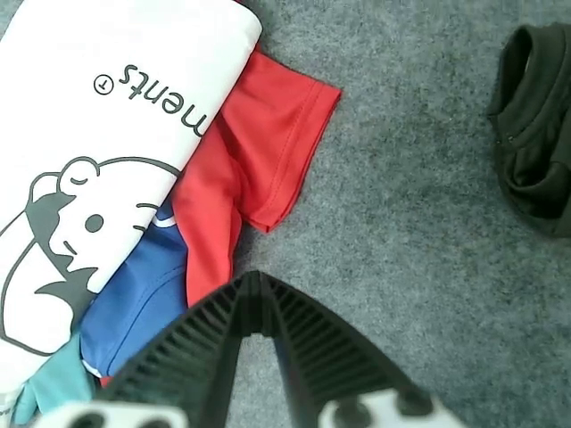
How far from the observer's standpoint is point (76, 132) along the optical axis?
232 millimetres

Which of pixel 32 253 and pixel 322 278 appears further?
pixel 322 278

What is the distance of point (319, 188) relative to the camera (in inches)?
10.12

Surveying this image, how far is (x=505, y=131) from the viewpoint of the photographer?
0.23m

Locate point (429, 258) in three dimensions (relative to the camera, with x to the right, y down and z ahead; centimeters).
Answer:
(8.9, 2.7, 24.6)

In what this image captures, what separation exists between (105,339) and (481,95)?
26.4cm

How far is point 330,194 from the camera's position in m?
0.26

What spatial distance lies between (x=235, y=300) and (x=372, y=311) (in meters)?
0.15

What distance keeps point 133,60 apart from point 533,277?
0.27 meters

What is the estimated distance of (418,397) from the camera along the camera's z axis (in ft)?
0.26

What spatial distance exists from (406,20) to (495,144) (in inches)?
3.72

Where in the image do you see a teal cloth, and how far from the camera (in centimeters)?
(53, 384), 25.5 centimeters

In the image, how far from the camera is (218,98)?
0.777ft

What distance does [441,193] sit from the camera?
246 millimetres

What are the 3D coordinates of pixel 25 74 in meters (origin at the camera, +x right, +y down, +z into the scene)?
(-0.153, -0.083, 0.239)

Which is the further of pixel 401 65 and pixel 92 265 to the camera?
pixel 401 65

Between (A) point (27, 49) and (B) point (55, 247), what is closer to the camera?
(B) point (55, 247)

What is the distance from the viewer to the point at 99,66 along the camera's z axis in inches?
9.29
